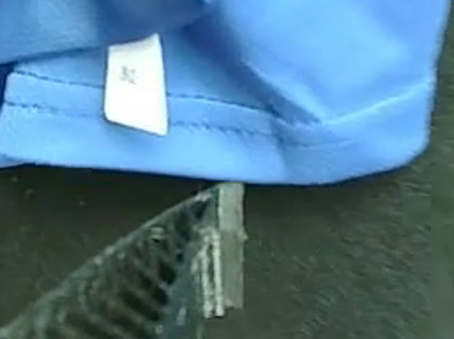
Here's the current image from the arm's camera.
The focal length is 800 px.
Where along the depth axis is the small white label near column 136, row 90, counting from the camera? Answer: 14.7 cm
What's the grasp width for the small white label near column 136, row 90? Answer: 1.1 cm
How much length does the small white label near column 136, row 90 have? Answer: 1.6 cm
